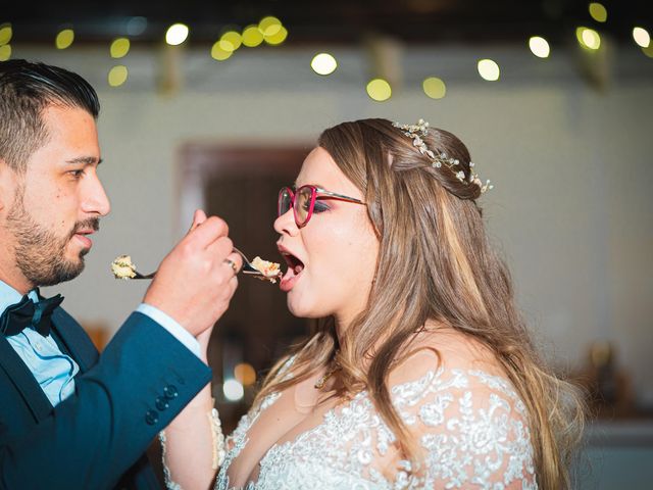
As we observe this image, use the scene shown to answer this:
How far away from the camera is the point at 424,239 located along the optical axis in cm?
210

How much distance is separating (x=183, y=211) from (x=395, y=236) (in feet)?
13.7

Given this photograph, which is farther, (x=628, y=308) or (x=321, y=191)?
(x=628, y=308)

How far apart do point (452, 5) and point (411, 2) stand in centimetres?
28

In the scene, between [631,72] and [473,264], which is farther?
[631,72]

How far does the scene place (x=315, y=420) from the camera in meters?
1.97

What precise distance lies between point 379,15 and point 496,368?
3696 millimetres

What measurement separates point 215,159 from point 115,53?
1919 millimetres

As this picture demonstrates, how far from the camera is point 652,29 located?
4570 mm

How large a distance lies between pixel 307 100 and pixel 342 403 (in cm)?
433

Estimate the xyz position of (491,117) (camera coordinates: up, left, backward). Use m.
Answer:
(1.01, -1.31, -5.91)

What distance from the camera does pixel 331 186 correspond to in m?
2.14

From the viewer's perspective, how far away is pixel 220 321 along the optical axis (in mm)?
6516

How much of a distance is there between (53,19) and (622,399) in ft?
16.1

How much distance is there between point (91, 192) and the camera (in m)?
1.98

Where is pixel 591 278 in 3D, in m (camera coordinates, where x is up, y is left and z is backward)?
(-0.26, -2.08, -5.87)

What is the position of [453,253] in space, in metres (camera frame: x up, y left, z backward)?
(-0.02, -0.36, -2.10)

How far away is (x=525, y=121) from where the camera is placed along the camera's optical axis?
5.90 meters

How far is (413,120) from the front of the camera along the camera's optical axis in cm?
588

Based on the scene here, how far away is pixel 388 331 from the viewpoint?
2.06m

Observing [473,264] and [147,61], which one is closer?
[473,264]
